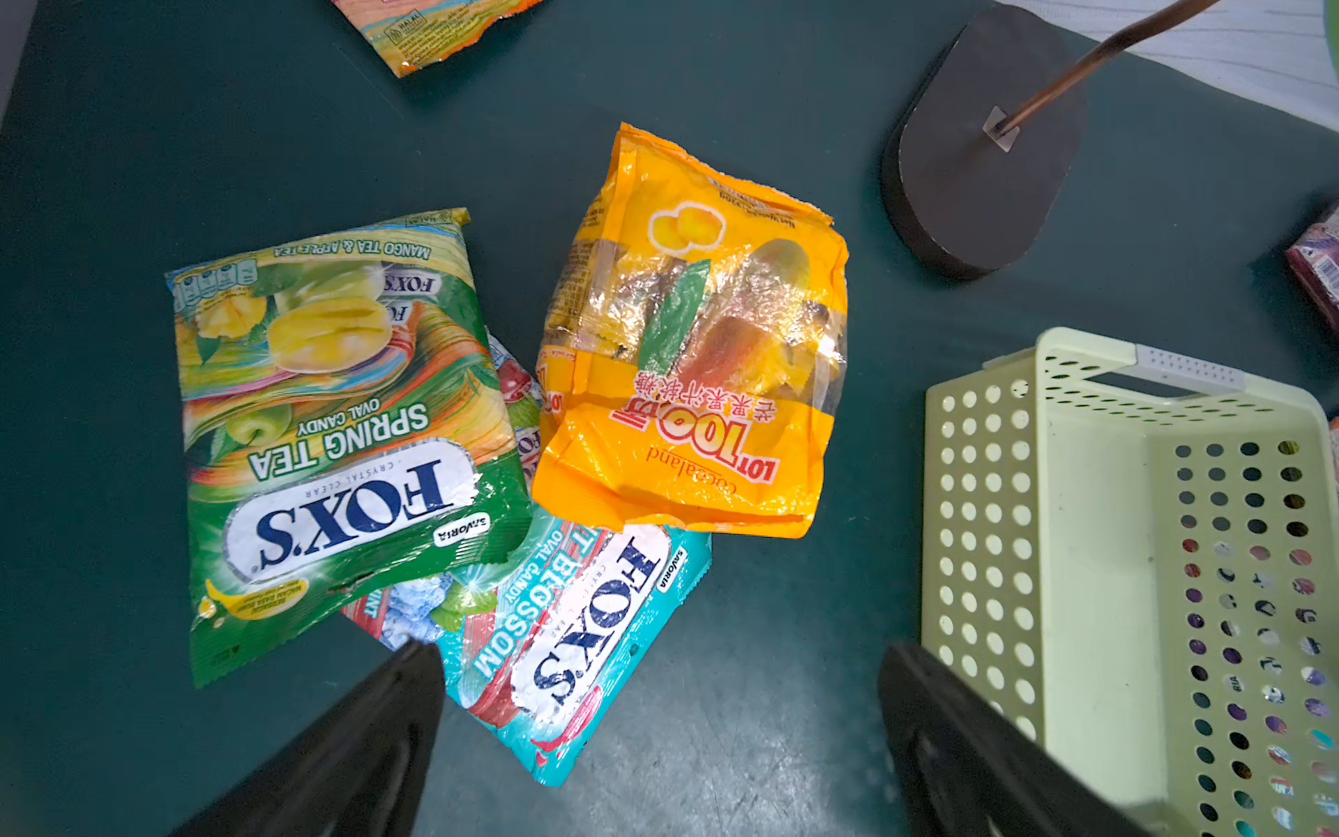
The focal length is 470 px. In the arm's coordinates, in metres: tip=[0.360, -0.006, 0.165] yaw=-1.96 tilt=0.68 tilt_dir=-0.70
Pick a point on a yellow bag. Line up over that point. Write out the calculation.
Yellow bag: at (696, 340)
Where the gripper would land: (595, 571)
Gap right in the image ≈ 0.042 m
Gap up in the image ≈ 0.100 m
Image right, in the arm's axes = (cos(yaw), sin(yaw)) = (cos(-1.96), sin(-1.96)) = (-0.379, -0.925)
Image up, in the arm's axes = (-sin(yaw), cos(yaw)) = (0.925, -0.379)
Move = gap right × image right + gap up × image up = 0.042 × (-0.379, -0.925) + 0.100 × (0.925, -0.379) = (0.077, -0.077) m
Goal = tip + move = (0.360, -0.006) + (0.077, -0.077) = (0.437, -0.083) m
Length of the move = √(0.077² + (-0.077)²) = 0.109 m
Lined up to begin with (within 0.02 m)? 0.109 ≥ 0.02, so no
